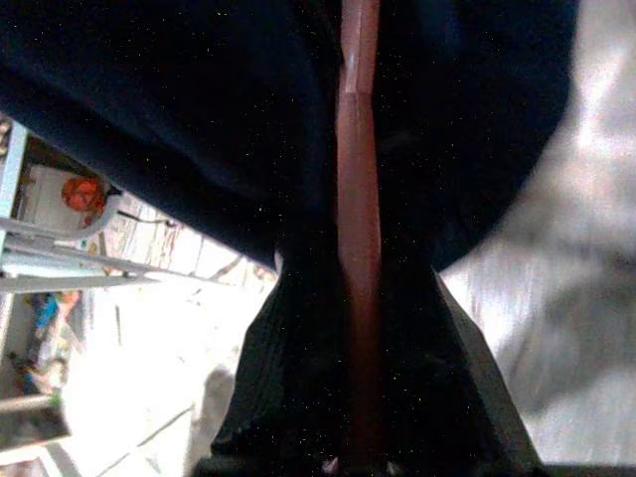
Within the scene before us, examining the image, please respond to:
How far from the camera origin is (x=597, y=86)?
0.61 metres

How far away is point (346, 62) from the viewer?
0.09 metres

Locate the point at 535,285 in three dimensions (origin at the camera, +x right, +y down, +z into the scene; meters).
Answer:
(0.335, 0.081, 0.619)

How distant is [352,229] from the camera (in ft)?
0.24

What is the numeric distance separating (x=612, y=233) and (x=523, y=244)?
117mm

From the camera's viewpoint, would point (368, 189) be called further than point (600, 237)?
No

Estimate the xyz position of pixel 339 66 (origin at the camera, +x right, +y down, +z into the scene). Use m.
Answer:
(0.005, -0.036, 0.087)

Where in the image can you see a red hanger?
(358,198)

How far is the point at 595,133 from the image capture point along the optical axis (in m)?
0.60

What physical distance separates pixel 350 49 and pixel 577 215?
63.7cm

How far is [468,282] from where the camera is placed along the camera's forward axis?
2.251 ft

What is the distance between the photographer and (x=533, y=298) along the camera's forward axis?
2.031 feet

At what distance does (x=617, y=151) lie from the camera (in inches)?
22.66

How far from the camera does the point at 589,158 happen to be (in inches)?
23.52

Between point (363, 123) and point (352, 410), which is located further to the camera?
point (363, 123)

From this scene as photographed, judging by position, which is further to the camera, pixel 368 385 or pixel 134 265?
pixel 134 265

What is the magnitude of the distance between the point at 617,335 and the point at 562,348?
70mm

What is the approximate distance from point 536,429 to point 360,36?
2.220 ft
